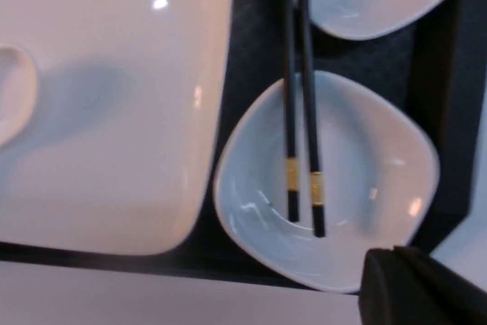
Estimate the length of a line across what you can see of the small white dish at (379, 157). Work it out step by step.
Real span ≈ 12.7 cm
Opposite edges: (269, 267), (379, 96)
Span in pixels = √((379 − 269)² + (267 − 96)²) = 203 px
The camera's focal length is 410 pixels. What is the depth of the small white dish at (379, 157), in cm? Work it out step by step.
Distance from the camera = focal length × real span / span in pixels = 410 × 12.7 / 203 = 25.7 cm
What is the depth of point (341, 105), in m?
0.270
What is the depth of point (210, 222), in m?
0.287
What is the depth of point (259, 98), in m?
0.263
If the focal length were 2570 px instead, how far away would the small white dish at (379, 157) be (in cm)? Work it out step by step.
Distance from the camera = focal length × real span / span in pixels = 2570 × 12.7 / 203 = 160.8 cm
